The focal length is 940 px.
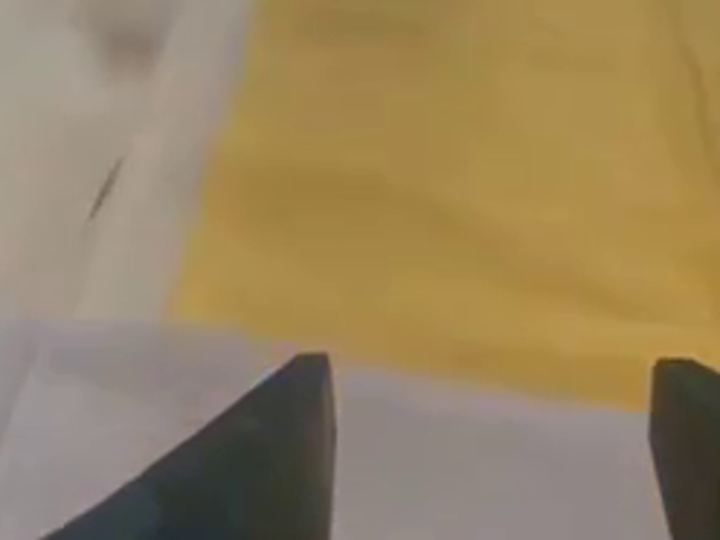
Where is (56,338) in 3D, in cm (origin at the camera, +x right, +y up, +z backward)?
(-9.7, -2.2, -30.5)

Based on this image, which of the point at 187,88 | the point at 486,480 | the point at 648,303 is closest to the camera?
the point at 486,480

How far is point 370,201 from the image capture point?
368 mm

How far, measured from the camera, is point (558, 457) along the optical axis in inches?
11.96

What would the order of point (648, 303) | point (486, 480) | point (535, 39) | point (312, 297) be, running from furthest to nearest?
point (535, 39) > point (648, 303) > point (312, 297) > point (486, 480)

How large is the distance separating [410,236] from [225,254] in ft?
0.231

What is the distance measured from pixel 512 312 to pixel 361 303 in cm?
5.5

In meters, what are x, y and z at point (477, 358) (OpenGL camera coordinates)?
(0.041, -0.030, -0.325)

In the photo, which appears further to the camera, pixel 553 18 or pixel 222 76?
pixel 553 18

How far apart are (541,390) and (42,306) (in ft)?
0.554

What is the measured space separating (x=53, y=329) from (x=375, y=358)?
10.5 centimetres

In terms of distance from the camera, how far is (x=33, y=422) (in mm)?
283

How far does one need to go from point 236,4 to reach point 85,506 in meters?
0.401

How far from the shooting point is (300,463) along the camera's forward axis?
93mm

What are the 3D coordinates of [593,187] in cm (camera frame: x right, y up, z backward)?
(9.8, 3.5, -39.5)

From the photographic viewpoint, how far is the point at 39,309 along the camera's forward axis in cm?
31.3

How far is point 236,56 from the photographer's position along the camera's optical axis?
1.367ft

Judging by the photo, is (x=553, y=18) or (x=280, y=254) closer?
(x=280, y=254)

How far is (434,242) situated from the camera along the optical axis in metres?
0.359

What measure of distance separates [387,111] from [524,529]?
193mm

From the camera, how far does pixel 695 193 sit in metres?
0.401

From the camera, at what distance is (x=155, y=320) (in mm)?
315
